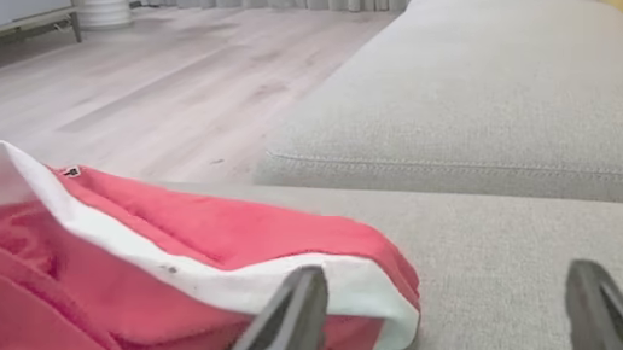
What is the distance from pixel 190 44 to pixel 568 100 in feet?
8.580

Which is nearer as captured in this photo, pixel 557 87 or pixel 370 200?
pixel 370 200

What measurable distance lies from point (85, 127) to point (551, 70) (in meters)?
1.529

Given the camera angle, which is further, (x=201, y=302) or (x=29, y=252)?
(x=29, y=252)

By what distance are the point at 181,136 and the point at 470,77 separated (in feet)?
3.916

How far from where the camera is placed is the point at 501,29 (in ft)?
3.284

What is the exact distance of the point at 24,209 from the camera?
0.284 meters

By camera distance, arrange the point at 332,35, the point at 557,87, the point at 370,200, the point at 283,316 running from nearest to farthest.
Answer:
the point at 283,316
the point at 370,200
the point at 557,87
the point at 332,35

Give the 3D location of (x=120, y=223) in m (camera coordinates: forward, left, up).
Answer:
(0.256, 0.074, -0.020)

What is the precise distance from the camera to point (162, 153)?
1.671m

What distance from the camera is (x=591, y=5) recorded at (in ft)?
4.325

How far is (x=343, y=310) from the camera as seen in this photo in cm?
20.7

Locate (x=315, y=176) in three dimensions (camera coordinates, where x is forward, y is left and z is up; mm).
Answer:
(624, -6, -2)

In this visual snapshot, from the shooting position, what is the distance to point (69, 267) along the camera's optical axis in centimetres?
26.3

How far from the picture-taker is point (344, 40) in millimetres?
2949

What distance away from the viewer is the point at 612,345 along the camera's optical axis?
0.075 metres

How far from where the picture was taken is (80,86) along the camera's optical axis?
7.848 feet

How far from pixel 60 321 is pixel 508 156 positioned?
0.449m

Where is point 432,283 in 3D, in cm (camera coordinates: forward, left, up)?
(30.3, -6.3, -5.6)

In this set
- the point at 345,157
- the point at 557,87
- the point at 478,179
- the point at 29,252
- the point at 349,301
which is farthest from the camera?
the point at 557,87

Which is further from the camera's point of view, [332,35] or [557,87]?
[332,35]

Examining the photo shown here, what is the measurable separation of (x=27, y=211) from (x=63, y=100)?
6.772ft

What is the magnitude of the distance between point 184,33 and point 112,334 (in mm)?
3224
